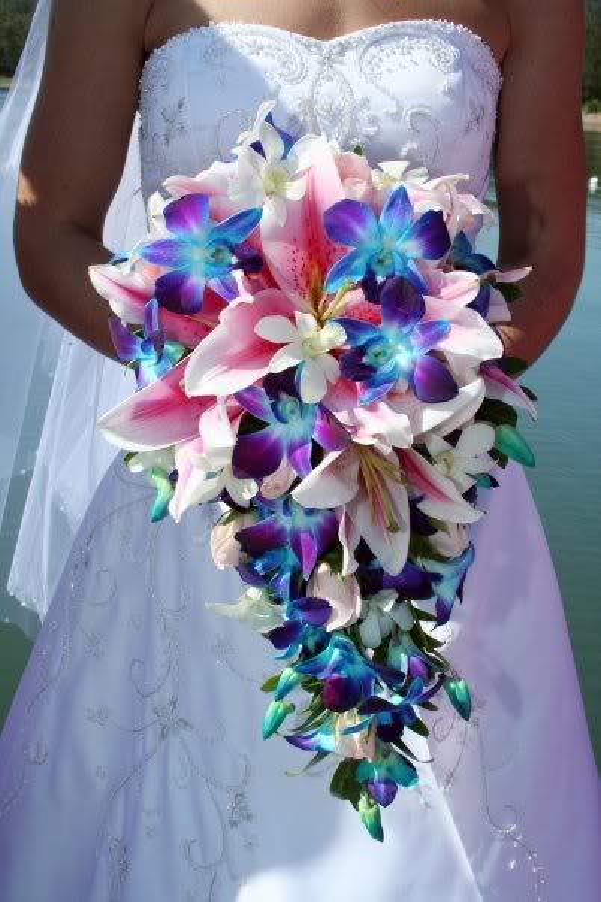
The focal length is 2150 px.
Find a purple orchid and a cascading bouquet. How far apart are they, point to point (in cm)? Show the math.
Purple orchid: pixel (383, 239), depth ≈ 154.6 cm
Cascading bouquet: pixel (323, 420), depth ≈ 153.2 cm
Gap across the image ≈ 13.7 cm
Depth gap = 154.6 - 153.2 = 1.4 cm
Straight-line distance = √(gap across the image² + depth gap²) = √(13.7² + 1.4²) = 13.8 cm
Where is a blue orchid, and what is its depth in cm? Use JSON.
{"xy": [398, 348], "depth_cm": 153.1}
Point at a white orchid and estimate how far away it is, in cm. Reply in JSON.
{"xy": [269, 169], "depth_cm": 158.3}
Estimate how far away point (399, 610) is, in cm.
164.0
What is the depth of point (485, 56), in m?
2.096
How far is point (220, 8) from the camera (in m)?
2.065
